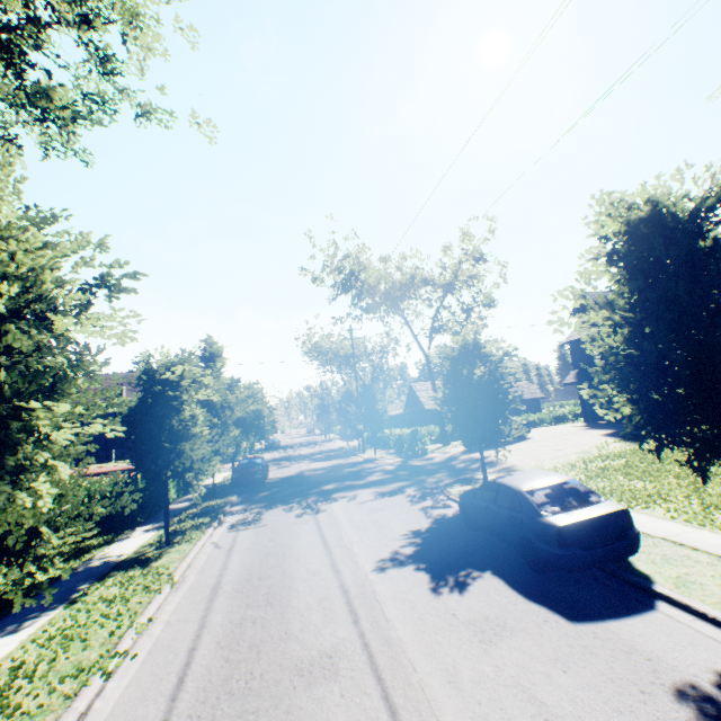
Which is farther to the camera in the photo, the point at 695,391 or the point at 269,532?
the point at 269,532

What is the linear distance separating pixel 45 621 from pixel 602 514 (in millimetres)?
11190

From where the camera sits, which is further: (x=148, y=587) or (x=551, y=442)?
(x=551, y=442)

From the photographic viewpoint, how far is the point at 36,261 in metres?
4.82

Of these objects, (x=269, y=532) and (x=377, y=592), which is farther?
(x=269, y=532)

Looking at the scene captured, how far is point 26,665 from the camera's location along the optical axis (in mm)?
5832

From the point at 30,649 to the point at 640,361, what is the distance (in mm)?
11644

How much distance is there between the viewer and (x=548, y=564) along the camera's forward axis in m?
6.97

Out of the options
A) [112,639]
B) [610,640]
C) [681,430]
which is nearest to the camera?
[610,640]

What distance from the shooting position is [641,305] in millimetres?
6184

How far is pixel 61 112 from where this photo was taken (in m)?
7.86

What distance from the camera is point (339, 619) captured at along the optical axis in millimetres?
6375

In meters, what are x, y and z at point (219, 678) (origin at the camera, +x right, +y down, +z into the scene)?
(-2.03, 4.58, 5.18)

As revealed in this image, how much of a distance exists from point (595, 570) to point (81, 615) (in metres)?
10.4

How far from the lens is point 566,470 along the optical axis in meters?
15.9

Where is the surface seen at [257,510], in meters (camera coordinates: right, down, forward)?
(-4.39, 6.41, 15.37)

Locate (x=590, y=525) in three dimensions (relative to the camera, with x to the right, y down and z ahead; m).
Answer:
(4.31, 3.09, 6.75)

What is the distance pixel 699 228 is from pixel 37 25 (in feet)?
46.1

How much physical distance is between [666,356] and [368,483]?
1486 cm

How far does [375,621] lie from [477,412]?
8033 millimetres

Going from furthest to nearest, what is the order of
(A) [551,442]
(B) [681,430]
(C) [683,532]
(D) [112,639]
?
(A) [551,442]
(C) [683,532]
(B) [681,430]
(D) [112,639]

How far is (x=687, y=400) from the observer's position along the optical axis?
577 centimetres

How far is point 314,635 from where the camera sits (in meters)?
5.95
